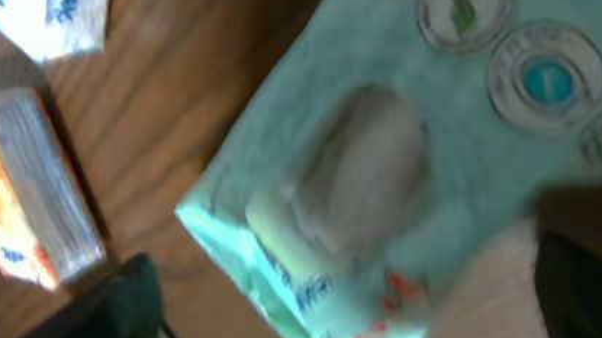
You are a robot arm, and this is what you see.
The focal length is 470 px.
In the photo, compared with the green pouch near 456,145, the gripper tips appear lower.
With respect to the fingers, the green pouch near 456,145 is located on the right.
